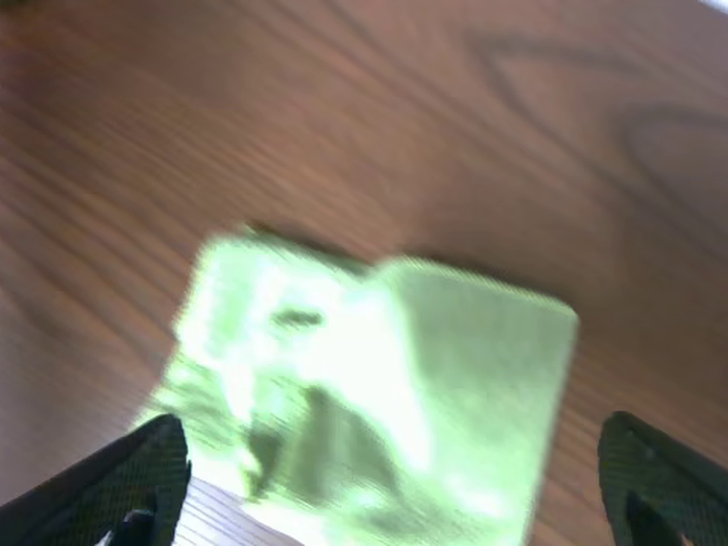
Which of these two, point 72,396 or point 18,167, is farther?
point 18,167

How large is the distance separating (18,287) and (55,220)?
36mm

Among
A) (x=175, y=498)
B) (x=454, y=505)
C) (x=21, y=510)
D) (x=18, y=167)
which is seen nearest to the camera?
(x=21, y=510)

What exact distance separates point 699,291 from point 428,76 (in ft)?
0.609

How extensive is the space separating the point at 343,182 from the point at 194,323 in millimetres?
101

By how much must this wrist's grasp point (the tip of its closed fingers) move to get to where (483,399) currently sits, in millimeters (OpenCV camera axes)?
(46, 18, 108)

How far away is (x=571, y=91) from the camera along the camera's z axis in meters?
0.271

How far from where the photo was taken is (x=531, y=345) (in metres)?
0.209

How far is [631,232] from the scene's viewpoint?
0.255 metres

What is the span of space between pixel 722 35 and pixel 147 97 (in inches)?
13.09

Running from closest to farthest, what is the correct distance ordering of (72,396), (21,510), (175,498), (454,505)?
(21,510)
(175,498)
(454,505)
(72,396)

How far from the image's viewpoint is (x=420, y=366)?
20.2cm

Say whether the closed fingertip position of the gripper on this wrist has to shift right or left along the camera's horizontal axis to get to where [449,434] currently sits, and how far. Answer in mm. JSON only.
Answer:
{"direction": "right", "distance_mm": 32}

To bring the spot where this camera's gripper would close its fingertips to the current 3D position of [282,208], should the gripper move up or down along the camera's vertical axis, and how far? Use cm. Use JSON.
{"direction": "up", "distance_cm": 6.8}

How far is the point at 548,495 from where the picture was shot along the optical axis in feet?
0.749

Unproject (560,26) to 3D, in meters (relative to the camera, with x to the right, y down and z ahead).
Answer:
(0.115, -0.144, 0.279)

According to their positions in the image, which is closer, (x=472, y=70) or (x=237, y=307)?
(x=237, y=307)

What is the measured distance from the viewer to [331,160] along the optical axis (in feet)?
0.856

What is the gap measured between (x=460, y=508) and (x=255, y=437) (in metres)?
0.095

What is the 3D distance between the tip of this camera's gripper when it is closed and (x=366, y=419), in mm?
121

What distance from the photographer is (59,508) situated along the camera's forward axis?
0.065 meters

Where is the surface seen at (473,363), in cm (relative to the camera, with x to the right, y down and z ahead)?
(4.6, 3.7, 20.3)

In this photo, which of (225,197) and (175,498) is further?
(225,197)

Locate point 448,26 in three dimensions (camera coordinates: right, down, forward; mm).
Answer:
(49, -141, 278)

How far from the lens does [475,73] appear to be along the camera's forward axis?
10.73 inches

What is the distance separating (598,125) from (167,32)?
0.803 ft

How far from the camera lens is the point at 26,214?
0.830 ft
